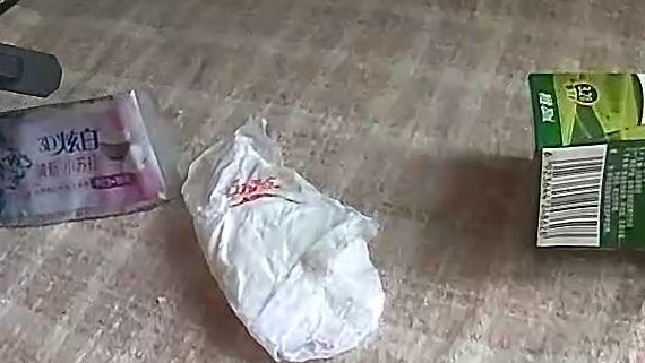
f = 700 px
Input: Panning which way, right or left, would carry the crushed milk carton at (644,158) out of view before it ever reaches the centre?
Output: Left
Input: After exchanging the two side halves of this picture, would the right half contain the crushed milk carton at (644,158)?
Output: No
